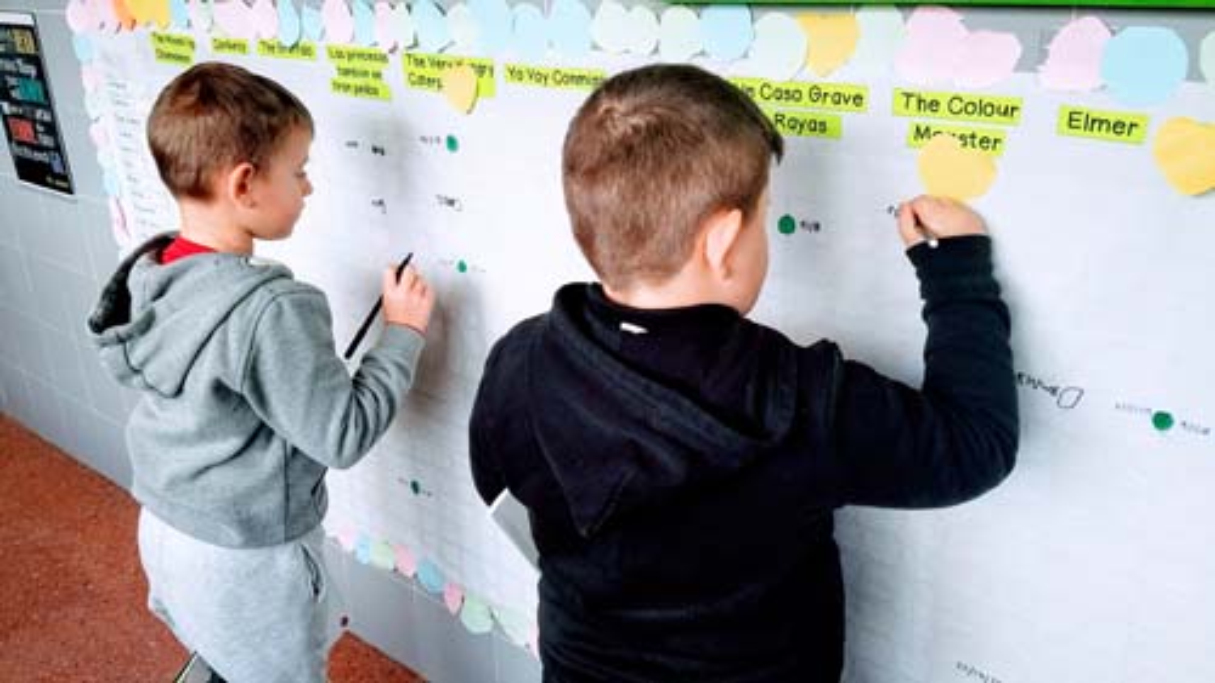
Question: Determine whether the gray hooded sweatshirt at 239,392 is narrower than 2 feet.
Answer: yes

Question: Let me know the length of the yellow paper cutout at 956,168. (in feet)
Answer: 0.3

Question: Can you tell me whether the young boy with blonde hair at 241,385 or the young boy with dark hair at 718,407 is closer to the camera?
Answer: young boy with dark hair

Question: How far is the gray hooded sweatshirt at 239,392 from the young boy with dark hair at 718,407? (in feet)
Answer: 2.5

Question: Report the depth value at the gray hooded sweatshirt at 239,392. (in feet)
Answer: 6.5

